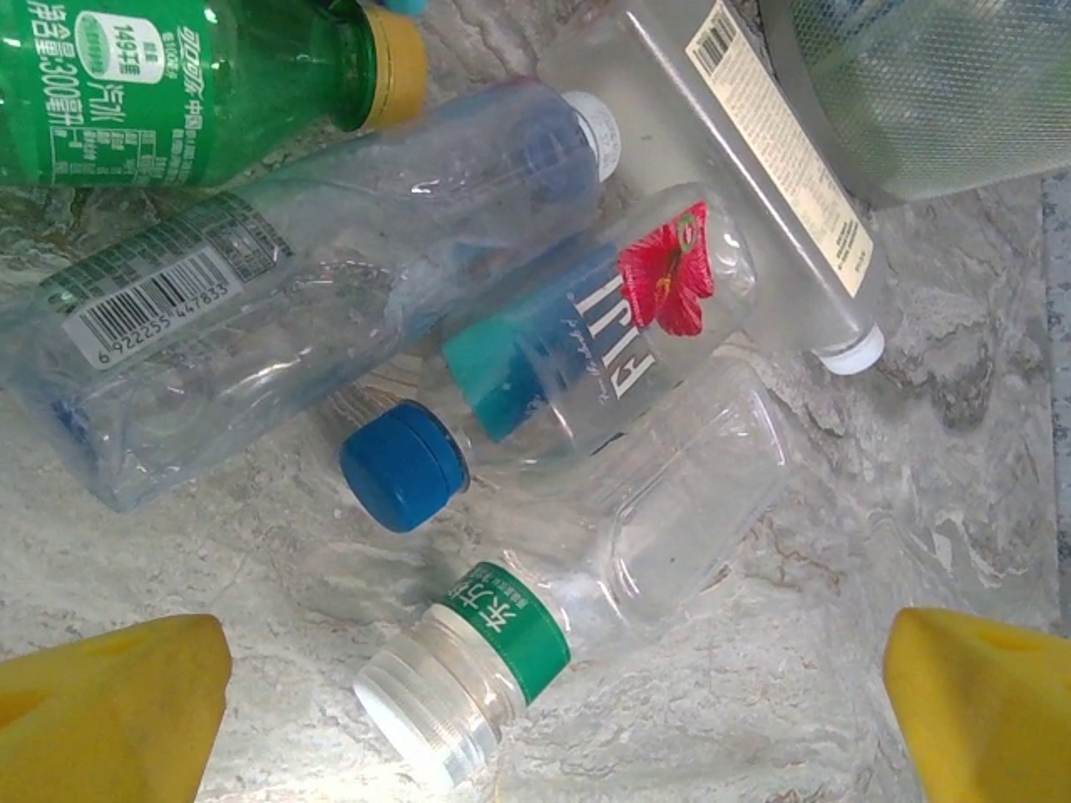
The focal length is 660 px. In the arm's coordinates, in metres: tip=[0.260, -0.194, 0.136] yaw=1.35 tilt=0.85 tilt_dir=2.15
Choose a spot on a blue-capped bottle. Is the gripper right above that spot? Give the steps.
Blue-capped bottle: pixel (553, 375)
Where the gripper would land: (293, 566)
Gap right in the image ≈ 0.051 m
Gap up in the image ≈ 0.053 m
Image right, in the arm's axes = (cos(yaw), sin(yaw)) = (cos(1.35), sin(1.35)) = (0.219, 0.976)
Image up, in the arm's axes = (-sin(yaw), cos(yaw)) = (-0.976, 0.219)
Move = gap right × image right + gap up × image up = 0.051 × (0.219, 0.976) + 0.053 × (-0.976, 0.219) = (-0.041, 0.061) m
Goal = tip + move = (0.260, -0.194) + (-0.041, 0.061) = (0.219, -0.133) m
Length of the move = √((-0.041)² + 0.061²) = 0.073 m
Lined up (within 0.02 m)? 0.073 ≥ 0.02, so no
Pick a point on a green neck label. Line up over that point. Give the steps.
Green neck label: pixel (489, 598)
Where the gripper would land: (293, 566)
Gap right in the image ≈ 0.041 m
Gap up in the image ≈ -0.007 m
Image right, in the arm's axes = (cos(yaw), sin(yaw)) = (cos(1.35), sin(1.35)) = (0.219, 0.976)
Image up, in the arm's axes = (-sin(yaw), cos(yaw)) = (-0.976, 0.219)
Move = gap right × image right + gap up × image up = 0.041 × (0.219, 0.976) + (-0.007) × (-0.976, 0.219) = (0.016, 0.038) m
Goal = tip + move = (0.260, -0.194) + (0.016, 0.038) = (0.276, -0.156) m
Length of the move = √(0.016² + 0.038²) = 0.041 m
Lined up to begin with (within 0.02 m)? 0.041 ≥ 0.02, so no
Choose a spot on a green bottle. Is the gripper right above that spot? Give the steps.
Green bottle: pixel (146, 92)
Where the gripper would land: (293, 566)
Gap right in the image ≈ -0.050 m
Gap up in the image ≈ 0.098 m
Image right, in the arm's axes = (cos(yaw), sin(yaw)) = (cos(1.35), sin(1.35)) = (0.219, 0.976)
Image up, in the arm's axes = (-sin(yaw), cos(yaw)) = (-0.976, 0.219)
Move = gap right × image right + gap up × image up = -0.050 × (0.219, 0.976) + 0.098 × (-0.976, 0.219) = (-0.107, -0.027) m
Goal = tip + move = (0.260, -0.194) + (-0.107, -0.027) = (0.153, -0.221) m
Length of the move = √((-0.107)² + (-0.027)²) = 0.110 m
Lined up (within 0.02 m)? 0.110 ≥ 0.02, so no
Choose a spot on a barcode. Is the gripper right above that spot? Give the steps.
Barcode: pixel (109, 330)
Where the gripper would land: (293, 566)
Gap right in the image ≈ -0.053 m
Gap up in the image ≈ 0.052 m
Image right, in the arm's axes = (cos(yaw), sin(yaw)) = (cos(1.35), sin(1.35)) = (0.219, 0.976)
Image up, in the arm's axes = (-sin(yaw), cos(yaw)) = (-0.976, 0.219)
Move = gap right × image right + gap up × image up = -0.053 × (0.219, 0.976) + 0.052 × (-0.976, 0.219) = (-0.062, -0.040) m
Goal = tip + move = (0.260, -0.194) + (-0.062, -0.040) = (0.198, -0.234) m
Length of the move = √((-0.062)² + (-0.040)²) = 0.074 m
Lined up (within 0.02 m)? 0.074 ≥ 0.02, so no
